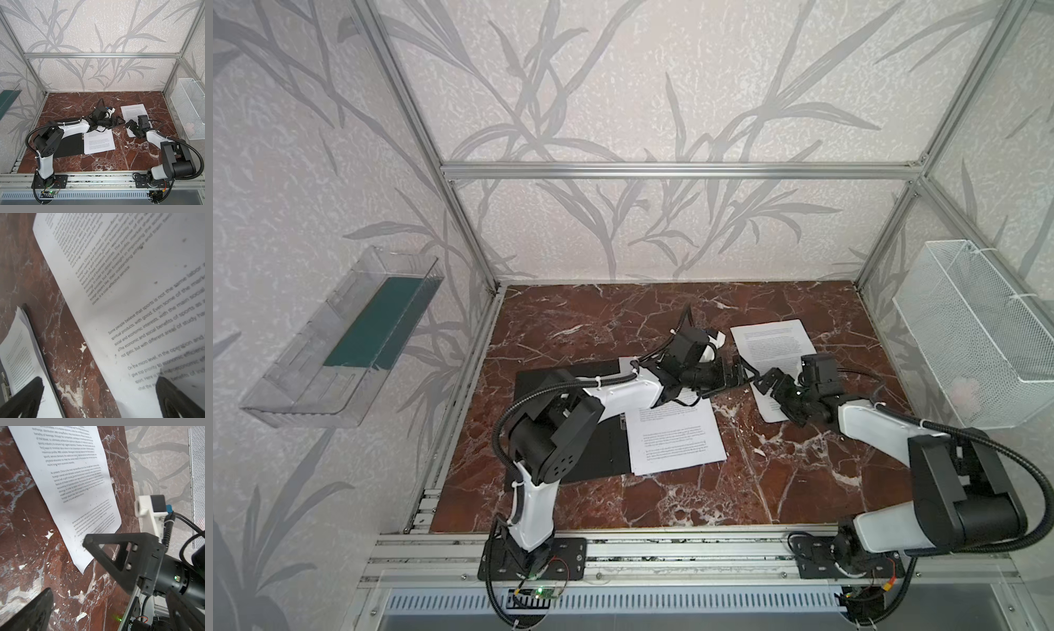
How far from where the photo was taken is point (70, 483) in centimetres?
21.3

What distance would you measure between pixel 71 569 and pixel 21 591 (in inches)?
3.00

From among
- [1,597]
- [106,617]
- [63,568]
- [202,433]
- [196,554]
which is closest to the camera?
[1,597]

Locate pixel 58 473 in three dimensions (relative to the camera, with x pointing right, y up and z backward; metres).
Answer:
(-0.072, 0.085, -0.196)

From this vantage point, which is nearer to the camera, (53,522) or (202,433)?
(53,522)

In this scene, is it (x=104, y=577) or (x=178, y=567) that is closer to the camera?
(x=178, y=567)

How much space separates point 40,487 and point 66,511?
5.1 centimetres

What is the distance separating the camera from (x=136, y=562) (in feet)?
0.414

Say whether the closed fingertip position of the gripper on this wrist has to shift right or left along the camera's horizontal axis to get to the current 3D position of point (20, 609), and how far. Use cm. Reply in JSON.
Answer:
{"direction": "left", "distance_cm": 10.4}

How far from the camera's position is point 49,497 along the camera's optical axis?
0.180 m

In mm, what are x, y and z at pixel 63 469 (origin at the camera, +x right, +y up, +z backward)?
(-67, 95, -203)

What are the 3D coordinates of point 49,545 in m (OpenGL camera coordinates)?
(-0.079, -0.024, -0.177)

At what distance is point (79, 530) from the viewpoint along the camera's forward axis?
0.228 m

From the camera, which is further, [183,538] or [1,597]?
[183,538]

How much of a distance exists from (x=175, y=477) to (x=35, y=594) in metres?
0.537

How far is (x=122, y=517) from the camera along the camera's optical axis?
0.384 m

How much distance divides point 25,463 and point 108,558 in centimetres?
15.8

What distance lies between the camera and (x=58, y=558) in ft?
0.619

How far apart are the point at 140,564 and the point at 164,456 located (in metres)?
0.473

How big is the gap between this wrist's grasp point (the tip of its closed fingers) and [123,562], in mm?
64

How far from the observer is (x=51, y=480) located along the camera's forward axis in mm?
185

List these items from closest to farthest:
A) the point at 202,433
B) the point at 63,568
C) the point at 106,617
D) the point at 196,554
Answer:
the point at 196,554 → the point at 63,568 → the point at 106,617 → the point at 202,433

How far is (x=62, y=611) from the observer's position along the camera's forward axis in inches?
7.47

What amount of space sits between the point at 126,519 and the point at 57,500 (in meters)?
0.266

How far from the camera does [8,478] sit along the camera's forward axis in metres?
0.142

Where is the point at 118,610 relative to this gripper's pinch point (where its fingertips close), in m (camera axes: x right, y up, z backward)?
(0.044, -0.172, -0.240)

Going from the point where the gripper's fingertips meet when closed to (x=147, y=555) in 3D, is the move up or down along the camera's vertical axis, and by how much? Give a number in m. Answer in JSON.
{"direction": "up", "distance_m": 0.022}
